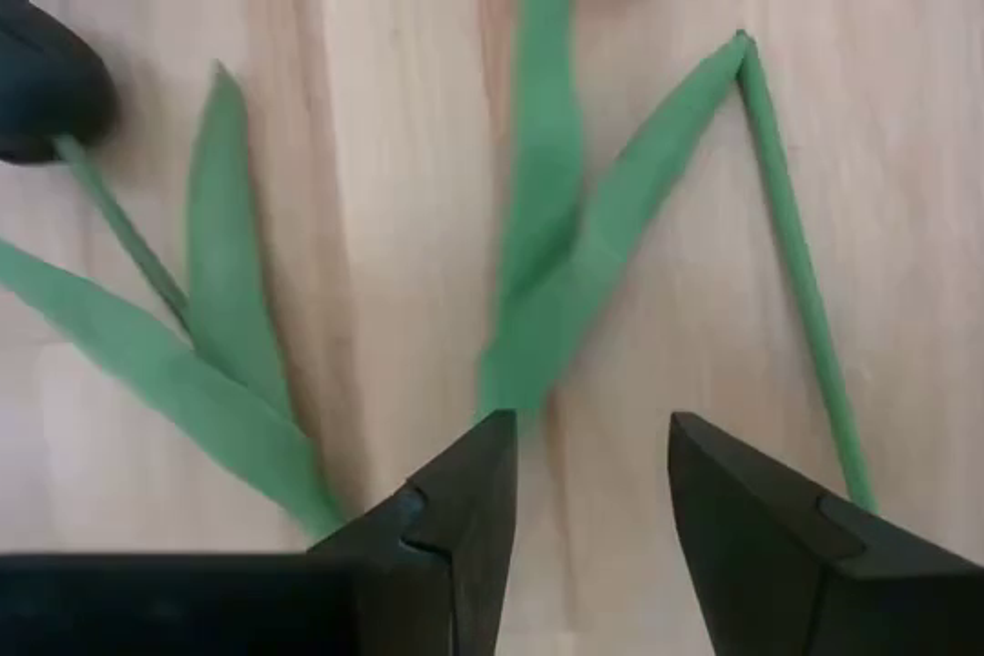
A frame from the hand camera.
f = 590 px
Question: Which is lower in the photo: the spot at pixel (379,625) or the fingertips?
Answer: the spot at pixel (379,625)

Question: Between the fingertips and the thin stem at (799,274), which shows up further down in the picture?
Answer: the fingertips

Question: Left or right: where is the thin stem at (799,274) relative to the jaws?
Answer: right

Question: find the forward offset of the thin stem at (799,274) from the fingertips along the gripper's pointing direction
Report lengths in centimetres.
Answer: 2.3

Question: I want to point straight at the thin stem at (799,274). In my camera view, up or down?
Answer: up

